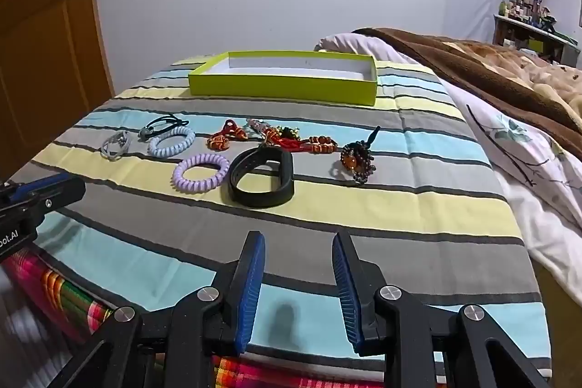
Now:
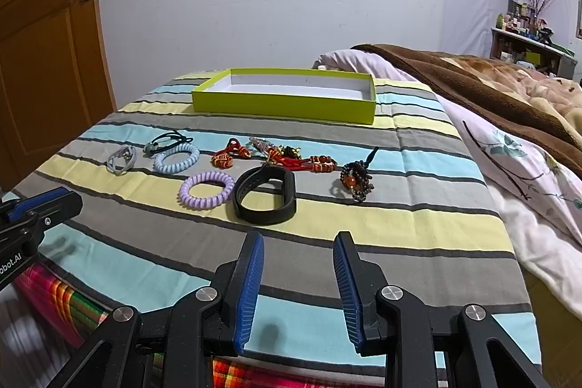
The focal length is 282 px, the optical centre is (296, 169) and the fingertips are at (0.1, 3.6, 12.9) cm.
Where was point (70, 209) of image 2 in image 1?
[71, 193]
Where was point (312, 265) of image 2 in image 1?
[310, 250]
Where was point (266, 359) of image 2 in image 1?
[263, 353]
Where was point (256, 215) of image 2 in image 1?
[251, 198]
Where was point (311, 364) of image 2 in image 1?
[310, 357]
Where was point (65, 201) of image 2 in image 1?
[67, 185]
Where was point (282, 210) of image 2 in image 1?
[278, 192]
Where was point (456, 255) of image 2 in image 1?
[463, 240]
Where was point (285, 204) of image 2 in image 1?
[281, 186]
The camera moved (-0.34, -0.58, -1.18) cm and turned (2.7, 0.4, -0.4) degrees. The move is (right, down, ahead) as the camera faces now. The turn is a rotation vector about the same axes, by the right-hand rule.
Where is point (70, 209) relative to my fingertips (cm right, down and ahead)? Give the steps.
In image 1: (71, 193)
Lens distortion: too large to triangulate
Depth: about 15.7 cm
Right of the camera: about -16.8 cm
Down from the camera: about 3.0 cm
From the fingertips = (right, down, depth) - fingertips = (-16.8, 3.0, 15.7) - (0.1, 3.6, 12.9) = (-16.9, -0.6, 2.8) cm
Would the fingertips close on that exact spot? no
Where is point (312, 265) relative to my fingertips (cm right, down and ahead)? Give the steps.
In image 1: (310, 250)
Lens distortion: small
With the camera's turn undone = (310, 250) rotated by (-2.7, -0.4, 0.4) degrees = (308, 265)
Shift in x = 308 - 312 = -4 px, too small to triangulate
Depth: about 18.9 cm
Right of the camera: about 1.1 cm
Down from the camera: about 6.7 cm
From the fingertips = (right, down, depth) - fingertips = (1.1, 6.7, 18.9) - (0.1, 3.6, 12.9) = (1.0, 3.1, 6.0) cm
Would the fingertips close on that exact spot? no
